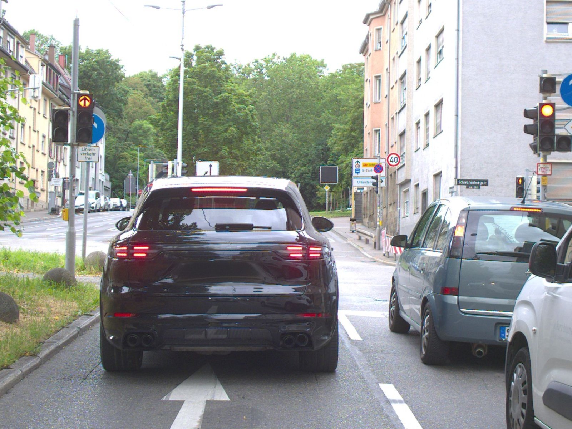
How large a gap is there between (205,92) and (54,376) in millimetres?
55940

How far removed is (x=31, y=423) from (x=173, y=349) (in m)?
1.63

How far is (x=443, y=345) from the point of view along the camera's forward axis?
11.1 meters

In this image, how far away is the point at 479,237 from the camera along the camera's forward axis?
441 inches

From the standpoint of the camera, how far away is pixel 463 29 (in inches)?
1703

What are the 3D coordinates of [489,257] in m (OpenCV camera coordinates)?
(1.82, 0.38, 10.98)

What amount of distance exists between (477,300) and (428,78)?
43.8m

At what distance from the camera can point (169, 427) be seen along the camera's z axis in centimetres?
816

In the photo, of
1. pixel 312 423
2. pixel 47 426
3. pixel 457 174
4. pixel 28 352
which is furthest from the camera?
pixel 457 174

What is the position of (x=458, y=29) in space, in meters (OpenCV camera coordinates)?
(6.24, -6.64, 44.47)

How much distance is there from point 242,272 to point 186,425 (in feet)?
5.55

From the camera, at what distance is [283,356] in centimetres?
1001

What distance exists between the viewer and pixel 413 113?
57126mm

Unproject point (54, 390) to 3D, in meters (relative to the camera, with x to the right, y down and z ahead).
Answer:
(-1.82, 1.37, 9.59)

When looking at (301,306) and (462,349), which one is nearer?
(301,306)

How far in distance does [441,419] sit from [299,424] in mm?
1034

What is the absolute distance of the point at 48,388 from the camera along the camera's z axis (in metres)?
9.80

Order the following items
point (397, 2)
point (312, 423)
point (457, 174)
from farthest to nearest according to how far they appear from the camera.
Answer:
point (397, 2)
point (457, 174)
point (312, 423)

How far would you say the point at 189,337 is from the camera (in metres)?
9.50

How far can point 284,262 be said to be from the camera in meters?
9.54

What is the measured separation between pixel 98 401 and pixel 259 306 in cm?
141

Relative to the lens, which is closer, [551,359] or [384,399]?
[551,359]
